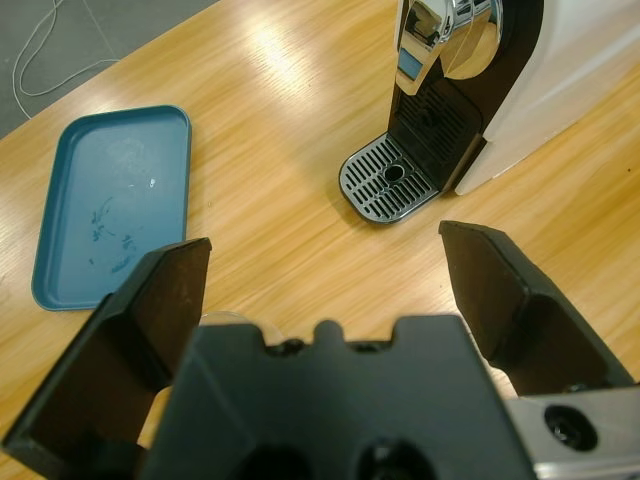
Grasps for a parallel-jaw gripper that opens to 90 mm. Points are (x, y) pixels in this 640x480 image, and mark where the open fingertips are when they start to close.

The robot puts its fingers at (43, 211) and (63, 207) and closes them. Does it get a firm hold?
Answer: Yes

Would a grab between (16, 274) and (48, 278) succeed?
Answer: No

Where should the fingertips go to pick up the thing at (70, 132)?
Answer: [[42, 185], [73, 185]]

